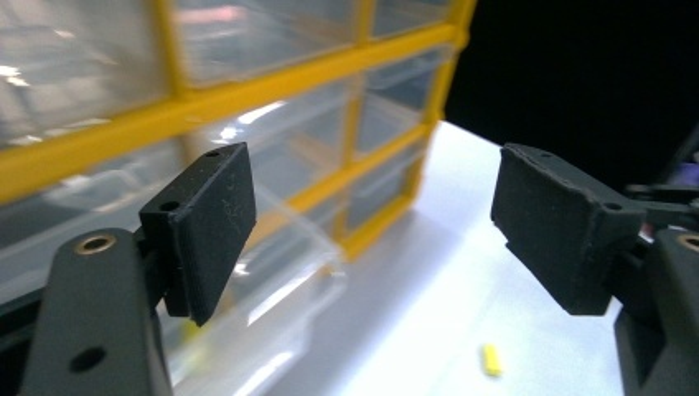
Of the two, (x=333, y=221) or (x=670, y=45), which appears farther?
(x=670, y=45)

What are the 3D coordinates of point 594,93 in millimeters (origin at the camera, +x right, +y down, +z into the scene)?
(606, -261, 879)

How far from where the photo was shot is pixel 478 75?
1.010 metres

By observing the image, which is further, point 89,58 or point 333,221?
point 333,221

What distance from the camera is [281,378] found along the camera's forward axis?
0.274 meters

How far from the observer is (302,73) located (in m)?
0.199

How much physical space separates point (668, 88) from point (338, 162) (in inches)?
36.42

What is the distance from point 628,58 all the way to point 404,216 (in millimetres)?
772

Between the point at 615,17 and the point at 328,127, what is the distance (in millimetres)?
893

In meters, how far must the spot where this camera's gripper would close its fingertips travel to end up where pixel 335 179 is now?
0.175

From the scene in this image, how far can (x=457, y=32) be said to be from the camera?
308mm

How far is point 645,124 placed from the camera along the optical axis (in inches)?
33.72

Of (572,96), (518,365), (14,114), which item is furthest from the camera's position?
(572,96)

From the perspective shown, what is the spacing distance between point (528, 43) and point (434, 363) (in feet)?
2.946

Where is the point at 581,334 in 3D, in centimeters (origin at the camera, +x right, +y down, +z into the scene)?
(21.9, 12.9, 33.6)

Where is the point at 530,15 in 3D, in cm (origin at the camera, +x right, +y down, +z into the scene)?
(44.8, -45.4, 88.2)

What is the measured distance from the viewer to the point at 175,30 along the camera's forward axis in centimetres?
14.1

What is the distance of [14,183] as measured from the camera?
120mm

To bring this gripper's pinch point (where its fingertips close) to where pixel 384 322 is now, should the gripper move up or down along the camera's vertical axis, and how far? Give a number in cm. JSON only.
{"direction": "down", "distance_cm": 11.6}

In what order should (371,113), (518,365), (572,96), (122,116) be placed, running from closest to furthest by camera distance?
(122,116)
(371,113)
(518,365)
(572,96)

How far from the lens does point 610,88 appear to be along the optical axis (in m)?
0.857

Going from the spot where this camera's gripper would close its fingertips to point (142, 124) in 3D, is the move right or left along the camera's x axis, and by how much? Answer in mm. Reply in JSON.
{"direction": "left", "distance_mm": 88}

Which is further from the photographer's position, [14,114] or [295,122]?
[295,122]

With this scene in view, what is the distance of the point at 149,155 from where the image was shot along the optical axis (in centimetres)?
16.0

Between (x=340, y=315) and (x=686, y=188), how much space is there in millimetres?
342

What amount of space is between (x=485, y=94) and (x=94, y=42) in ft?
3.426

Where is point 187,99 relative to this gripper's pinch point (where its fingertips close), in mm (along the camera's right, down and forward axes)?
(-76, -38, 48)
